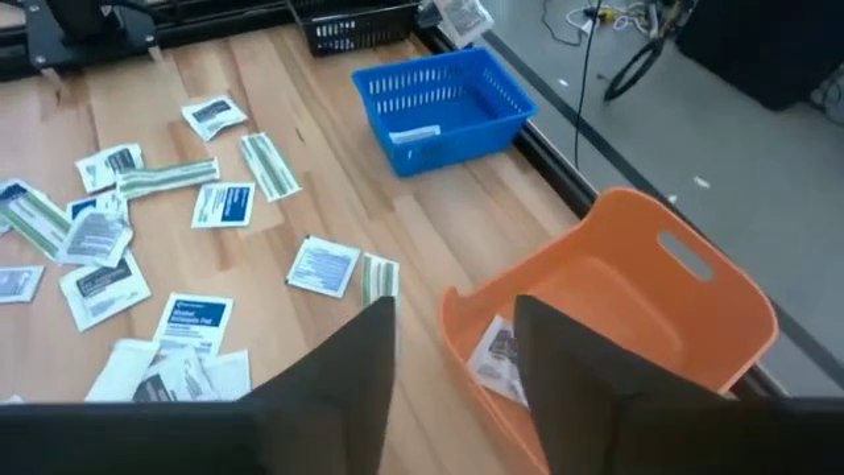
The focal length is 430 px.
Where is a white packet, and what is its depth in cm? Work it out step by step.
Location: (215, 114)
Edge pixels: (192, 126), (233, 103)
Apparent size = √((233 − 192)² + (126 − 103)²) = 47 px
Actual size ≈ 5.0 cm
Depth = focal length × actual size / apparent size = 430 × 5.0 / 47 = 45.7 cm
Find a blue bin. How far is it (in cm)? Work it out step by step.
Location: (450, 91)
Edge pixels: (372, 126), (519, 87)
Apparent size = √((519 − 372)² + (126 − 87)²) = 152 px
Actual size ≈ 15.4 cm
Depth = focal length × actual size / apparent size = 430 × 15.4 / 152 = 43.6 cm
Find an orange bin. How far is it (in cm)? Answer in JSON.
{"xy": [690, 318], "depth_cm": 32.7}
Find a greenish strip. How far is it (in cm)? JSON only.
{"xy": [57, 219], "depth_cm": 36.6}
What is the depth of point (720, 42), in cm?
194.4
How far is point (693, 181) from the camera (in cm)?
162.9
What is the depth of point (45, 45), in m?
0.46
